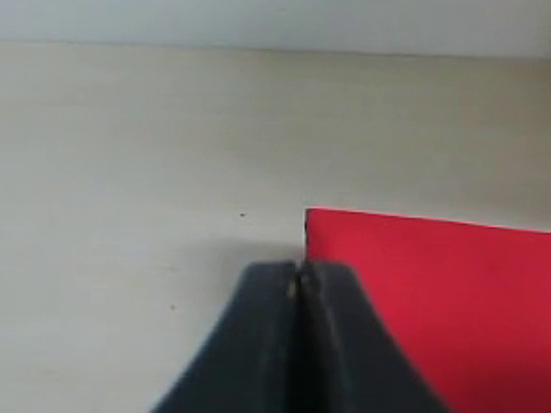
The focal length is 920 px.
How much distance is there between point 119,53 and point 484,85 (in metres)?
0.269

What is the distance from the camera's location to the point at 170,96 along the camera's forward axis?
627 mm

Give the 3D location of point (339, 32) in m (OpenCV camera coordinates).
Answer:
(0.048, -0.130, 0.684)

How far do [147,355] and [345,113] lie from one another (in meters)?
0.250

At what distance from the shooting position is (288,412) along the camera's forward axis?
0.306 feet

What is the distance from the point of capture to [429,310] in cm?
42.7

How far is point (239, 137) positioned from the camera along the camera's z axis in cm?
57.8

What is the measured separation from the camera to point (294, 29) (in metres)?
0.684

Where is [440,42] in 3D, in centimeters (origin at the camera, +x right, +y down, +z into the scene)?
(12.4, -12.3, 68.3)

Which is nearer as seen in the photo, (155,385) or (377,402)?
(377,402)

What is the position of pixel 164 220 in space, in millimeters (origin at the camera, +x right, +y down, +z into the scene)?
(-59, 7, 501)

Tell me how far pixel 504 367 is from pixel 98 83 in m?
0.360

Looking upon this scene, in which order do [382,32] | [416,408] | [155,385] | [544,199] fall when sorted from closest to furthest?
[416,408] < [155,385] < [544,199] < [382,32]

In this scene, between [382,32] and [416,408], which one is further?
[382,32]

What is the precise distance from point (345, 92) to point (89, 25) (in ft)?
0.674

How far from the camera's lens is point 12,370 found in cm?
41.1

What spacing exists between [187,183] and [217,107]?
0.096m

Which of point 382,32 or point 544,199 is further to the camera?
point 382,32

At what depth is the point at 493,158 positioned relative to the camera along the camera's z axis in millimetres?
563

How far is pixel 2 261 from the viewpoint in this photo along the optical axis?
1.550ft

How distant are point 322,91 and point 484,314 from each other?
253 millimetres

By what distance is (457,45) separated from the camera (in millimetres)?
683

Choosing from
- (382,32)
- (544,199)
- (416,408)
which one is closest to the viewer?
(416,408)
